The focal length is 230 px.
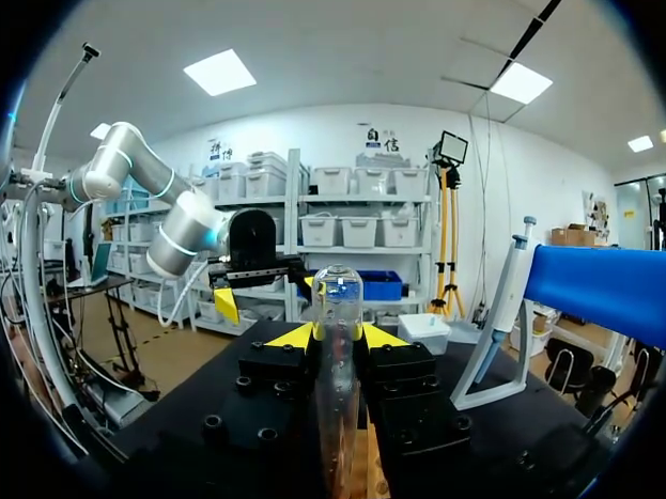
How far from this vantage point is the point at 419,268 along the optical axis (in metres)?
2.168

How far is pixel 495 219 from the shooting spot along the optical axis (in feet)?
6.988

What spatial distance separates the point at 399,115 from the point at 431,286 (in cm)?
191.4

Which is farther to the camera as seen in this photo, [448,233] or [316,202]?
[448,233]

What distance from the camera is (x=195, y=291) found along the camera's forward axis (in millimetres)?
2220

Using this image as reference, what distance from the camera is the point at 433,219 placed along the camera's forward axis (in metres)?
1.659

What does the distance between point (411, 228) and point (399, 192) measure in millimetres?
315

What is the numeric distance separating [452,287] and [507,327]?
1.807 m

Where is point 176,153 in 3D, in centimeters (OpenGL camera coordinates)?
(-233.6, 140.3, -253.6)

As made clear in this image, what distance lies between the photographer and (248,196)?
1.913m

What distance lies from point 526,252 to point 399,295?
1.563m

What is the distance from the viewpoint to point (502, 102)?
1.608m

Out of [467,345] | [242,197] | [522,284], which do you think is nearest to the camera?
[522,284]

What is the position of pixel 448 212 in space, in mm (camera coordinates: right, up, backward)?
(1199, 384, -2108)

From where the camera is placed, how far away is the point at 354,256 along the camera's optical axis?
7.631ft

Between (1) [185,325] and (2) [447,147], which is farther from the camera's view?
(1) [185,325]

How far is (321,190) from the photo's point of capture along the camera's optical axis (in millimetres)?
1807

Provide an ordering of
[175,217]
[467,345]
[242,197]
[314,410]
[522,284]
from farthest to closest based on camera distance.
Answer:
1. [242,197]
2. [467,345]
3. [175,217]
4. [314,410]
5. [522,284]

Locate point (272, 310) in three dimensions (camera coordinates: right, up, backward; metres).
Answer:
(-0.583, -0.582, -2.050)

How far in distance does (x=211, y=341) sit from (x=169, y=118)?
9.444 feet

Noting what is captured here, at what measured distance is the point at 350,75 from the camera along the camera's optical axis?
1728mm

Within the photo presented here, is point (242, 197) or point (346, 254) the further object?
point (346, 254)

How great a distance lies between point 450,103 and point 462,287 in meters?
2.160
